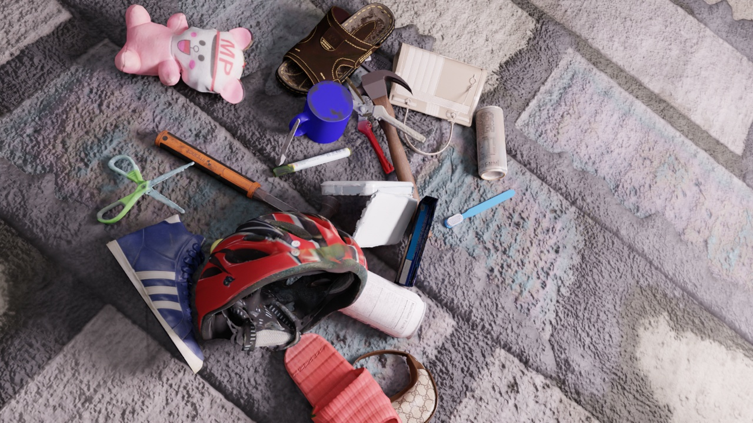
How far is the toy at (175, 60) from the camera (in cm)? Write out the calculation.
Edge pixels: (114, 57), (242, 87)
True span across the line of sight: about 22.4 cm
Span in the image = sqrt((242 - 114)^2 + (87 - 57)^2) = 131 px
Focal length: about 540 px
Distance = focal length * true span / span in the image = 540 * 22.4 / 131 = 92.3 cm
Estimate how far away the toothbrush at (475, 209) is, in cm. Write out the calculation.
Edge pixels: (444, 225), (514, 190)
True span across the line of sight: about 14.6 cm
Span in the image = sqrt((514 - 444)^2 + (225 - 190)^2) = 78 px
Distance = focal length * true span / span in the image = 540 * 14.6 / 78 = 101.1 cm
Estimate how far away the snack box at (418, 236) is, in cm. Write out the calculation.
Edge pixels: (430, 196), (403, 285)
True span across the line of sight: about 15.5 cm
Span in the image = sqrt((430 - 403)^2 + (285 - 196)^2) = 93 px
Distance = focal length * true span / span in the image = 540 * 15.5 / 93 = 90.0 cm
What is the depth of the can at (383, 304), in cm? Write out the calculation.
Edge pixels: (360, 293), (421, 323)
True span across the line of sight: about 10.8 cm
Span in the image = sqrt((421 - 360)^2 + (323 - 293)^2) = 68 px
Distance = focal length * true span / span in the image = 540 * 10.8 / 68 = 85.8 cm
